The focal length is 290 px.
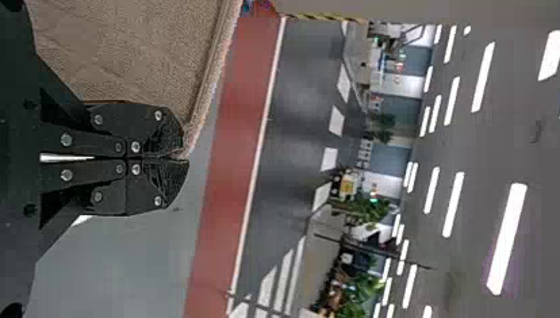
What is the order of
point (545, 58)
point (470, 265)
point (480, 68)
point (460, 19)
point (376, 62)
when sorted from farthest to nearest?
1. point (376, 62)
2. point (480, 68)
3. point (470, 265)
4. point (545, 58)
5. point (460, 19)

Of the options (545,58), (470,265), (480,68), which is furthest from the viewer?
(480,68)

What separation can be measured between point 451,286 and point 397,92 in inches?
405.46

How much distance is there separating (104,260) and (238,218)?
4.959 ft

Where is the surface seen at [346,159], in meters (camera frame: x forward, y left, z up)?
(11.180, -2.565, 0.001)

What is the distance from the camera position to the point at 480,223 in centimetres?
401.7

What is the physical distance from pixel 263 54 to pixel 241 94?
49.7 centimetres

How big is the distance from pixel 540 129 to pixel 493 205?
3.901ft

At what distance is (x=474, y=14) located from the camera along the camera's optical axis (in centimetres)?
212.1

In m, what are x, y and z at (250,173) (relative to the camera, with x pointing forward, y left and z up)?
(2.954, 0.288, -0.149)

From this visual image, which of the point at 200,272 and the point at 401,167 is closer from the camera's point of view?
the point at 200,272

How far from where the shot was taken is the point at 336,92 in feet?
21.113

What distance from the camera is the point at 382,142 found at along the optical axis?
45.318 ft

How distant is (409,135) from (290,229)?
10.346 m

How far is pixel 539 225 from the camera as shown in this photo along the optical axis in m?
2.672

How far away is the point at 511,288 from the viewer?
2882 mm

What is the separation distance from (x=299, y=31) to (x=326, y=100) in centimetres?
239.2

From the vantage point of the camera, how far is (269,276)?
14.425 ft

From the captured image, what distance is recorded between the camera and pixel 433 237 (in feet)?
20.907

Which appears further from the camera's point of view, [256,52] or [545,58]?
[545,58]

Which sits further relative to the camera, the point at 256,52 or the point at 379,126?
the point at 379,126

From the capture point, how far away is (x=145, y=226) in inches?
65.71

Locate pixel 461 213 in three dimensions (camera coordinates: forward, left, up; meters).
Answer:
(4.931, -3.115, -0.926)
